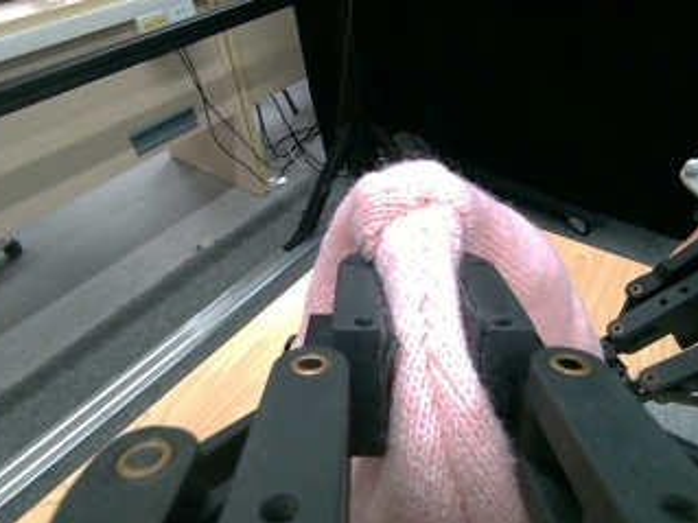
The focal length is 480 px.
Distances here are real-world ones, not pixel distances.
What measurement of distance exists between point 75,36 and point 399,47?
0.87m

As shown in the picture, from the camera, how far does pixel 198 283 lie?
1.41m

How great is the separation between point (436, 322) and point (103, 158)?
1.38 m

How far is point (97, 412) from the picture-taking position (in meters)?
1.12

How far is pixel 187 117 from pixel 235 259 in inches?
17.34

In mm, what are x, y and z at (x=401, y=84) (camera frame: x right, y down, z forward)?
(173, -579, 1546)

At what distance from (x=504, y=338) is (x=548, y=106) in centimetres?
135.5

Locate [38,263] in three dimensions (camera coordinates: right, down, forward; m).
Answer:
(-0.994, 0.007, 1.543)

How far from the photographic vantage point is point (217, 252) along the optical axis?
151.1 centimetres

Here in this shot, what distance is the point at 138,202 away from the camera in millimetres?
1755

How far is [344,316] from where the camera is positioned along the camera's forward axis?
82 millimetres

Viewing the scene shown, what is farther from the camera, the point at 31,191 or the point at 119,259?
the point at 119,259

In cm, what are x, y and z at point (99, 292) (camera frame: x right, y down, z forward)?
(-73.5, 9.1, 142.0)

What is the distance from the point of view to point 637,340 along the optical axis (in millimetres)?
223

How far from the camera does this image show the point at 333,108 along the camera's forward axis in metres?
1.52

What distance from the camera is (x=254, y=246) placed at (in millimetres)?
1524

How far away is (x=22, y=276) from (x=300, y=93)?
4.714ft

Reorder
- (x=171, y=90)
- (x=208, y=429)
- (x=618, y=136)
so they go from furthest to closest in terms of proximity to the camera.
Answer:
(x=171, y=90) > (x=618, y=136) > (x=208, y=429)

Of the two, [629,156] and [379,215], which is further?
[629,156]

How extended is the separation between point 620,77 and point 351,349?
4.221 feet

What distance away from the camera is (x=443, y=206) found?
0.10 m

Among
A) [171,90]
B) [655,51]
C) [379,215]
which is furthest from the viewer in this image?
[171,90]

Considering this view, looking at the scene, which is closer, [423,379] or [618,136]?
[423,379]
